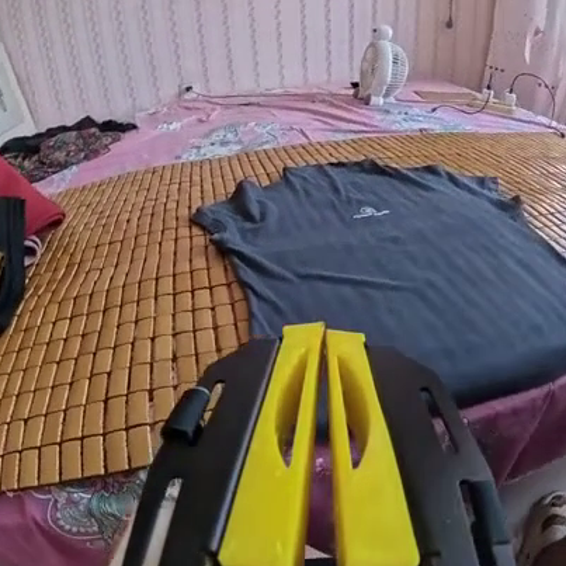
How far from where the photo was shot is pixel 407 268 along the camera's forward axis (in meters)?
0.462

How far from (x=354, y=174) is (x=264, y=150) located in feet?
0.939

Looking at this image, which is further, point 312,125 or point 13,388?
point 312,125

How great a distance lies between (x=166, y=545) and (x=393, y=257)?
46.4cm

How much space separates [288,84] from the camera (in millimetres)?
1824

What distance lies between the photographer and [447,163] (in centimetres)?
78.6

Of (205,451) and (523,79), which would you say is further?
(523,79)

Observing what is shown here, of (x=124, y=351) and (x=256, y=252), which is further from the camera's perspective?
(x=256, y=252)

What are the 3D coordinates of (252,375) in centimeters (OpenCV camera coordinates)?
(-0.8, 2.3, 9.9)

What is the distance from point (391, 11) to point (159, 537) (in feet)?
7.229

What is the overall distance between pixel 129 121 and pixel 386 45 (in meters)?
1.053

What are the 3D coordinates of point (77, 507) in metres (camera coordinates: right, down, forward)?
(-0.185, 0.188, 0.284)

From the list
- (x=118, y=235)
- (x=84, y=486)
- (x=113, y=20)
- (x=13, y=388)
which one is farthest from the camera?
(x=113, y=20)

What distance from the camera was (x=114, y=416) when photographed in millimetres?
324

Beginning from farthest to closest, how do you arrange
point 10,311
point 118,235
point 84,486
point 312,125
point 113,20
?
point 113,20 → point 312,125 → point 118,235 → point 10,311 → point 84,486

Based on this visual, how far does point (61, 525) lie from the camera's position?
284mm

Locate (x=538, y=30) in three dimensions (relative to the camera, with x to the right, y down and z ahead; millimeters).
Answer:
(1144, -1233, 1398)

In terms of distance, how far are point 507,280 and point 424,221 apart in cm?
17.0

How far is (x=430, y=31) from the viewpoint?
5.728 ft

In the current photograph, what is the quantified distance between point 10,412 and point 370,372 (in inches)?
15.79

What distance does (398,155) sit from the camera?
0.837m

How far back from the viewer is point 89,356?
1.296ft

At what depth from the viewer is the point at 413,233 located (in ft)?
1.744
